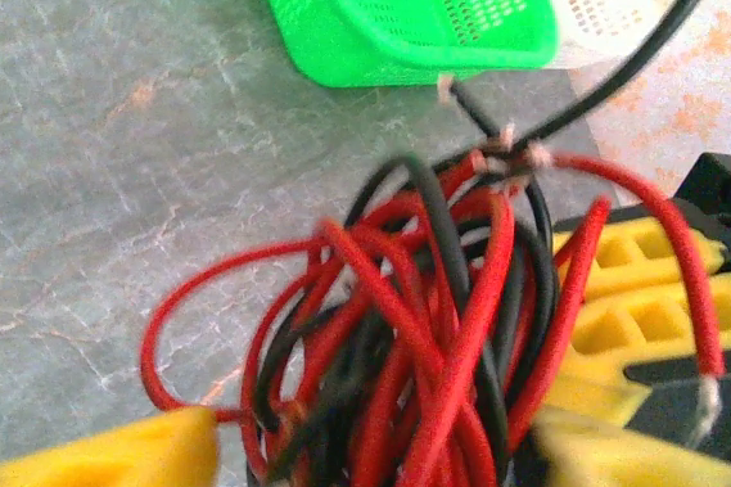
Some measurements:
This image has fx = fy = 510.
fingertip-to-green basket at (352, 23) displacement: 5 millimeters left, 59 millimeters up, 242 millimeters forward.
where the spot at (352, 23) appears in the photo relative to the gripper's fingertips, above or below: Above.
